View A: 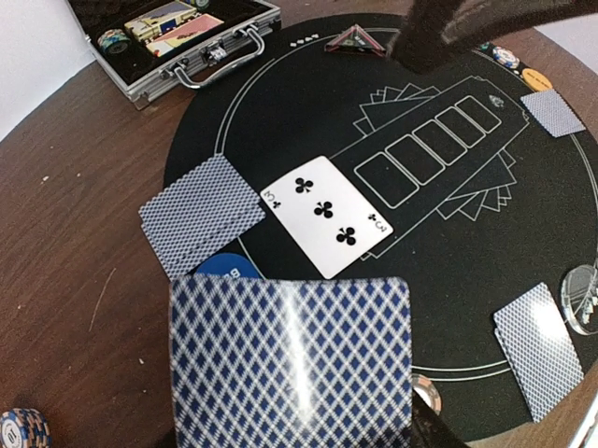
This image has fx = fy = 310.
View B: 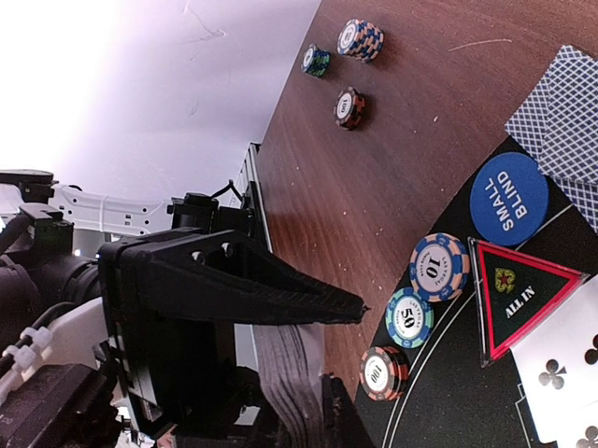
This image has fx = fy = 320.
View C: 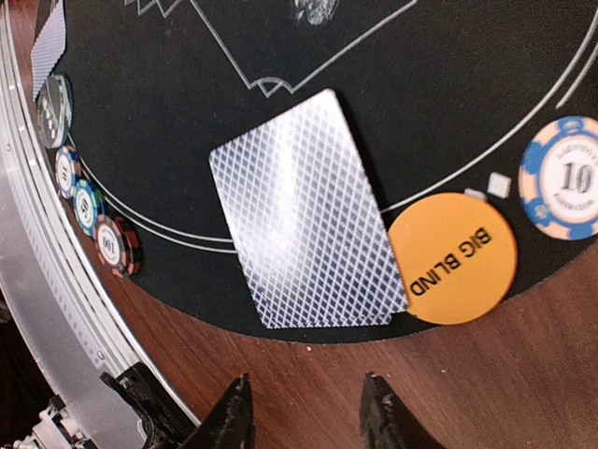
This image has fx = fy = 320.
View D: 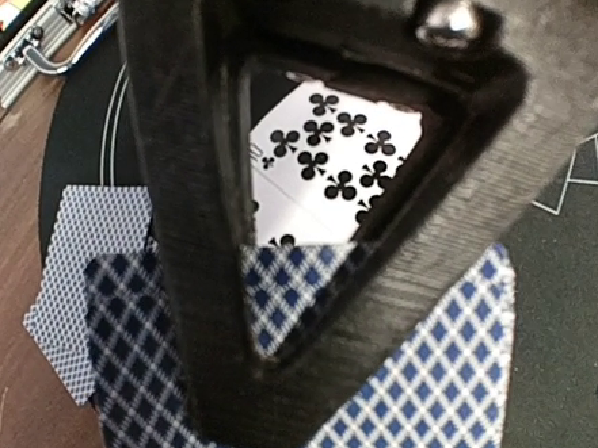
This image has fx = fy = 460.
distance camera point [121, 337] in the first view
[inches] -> Its depth is about 7.7 inches.
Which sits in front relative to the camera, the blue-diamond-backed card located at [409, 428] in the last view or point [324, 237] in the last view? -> The blue-diamond-backed card located at [409, 428] in the last view, by the look of it.
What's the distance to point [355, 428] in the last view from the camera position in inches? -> 2.4 inches or so.
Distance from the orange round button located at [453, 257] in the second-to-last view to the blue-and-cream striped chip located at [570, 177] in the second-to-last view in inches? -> Looks like 1.9 inches.
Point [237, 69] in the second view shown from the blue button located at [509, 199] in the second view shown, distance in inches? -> Just about 21.4 inches.
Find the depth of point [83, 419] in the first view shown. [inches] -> 6.6 inches from the camera.
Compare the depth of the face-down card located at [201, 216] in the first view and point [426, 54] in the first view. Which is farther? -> The face-down card located at [201, 216] in the first view lies farther out.
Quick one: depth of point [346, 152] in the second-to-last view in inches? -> 4.3 inches.
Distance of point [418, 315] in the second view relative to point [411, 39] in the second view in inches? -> I'd say 8.6 inches.
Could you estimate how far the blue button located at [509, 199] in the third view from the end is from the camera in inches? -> That's 5.4 inches.
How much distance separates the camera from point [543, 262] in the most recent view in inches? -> Maybe 6.7 inches.
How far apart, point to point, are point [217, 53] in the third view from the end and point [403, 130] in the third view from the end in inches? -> Around 17.2 inches, point to point.
